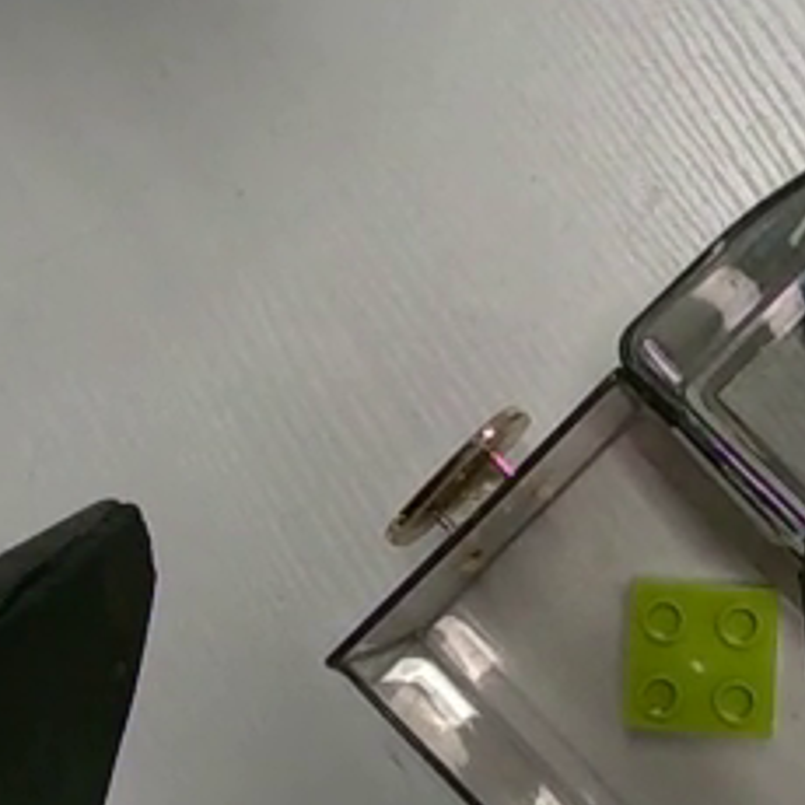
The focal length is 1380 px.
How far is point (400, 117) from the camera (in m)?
0.332
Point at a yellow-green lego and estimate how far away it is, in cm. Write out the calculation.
Position in the image: (698, 638)
Edges: (629, 656), (776, 663)
Size in the image = sqrt((776 - 629)^2 + (663 - 656)^2) = 147 px
Physical size ≈ 3.1 cm
Distance = focal length * physical size / size in the image = 1380 * 3.1 / 147 = 29.1 cm
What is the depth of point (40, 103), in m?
0.346
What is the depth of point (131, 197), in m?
0.340
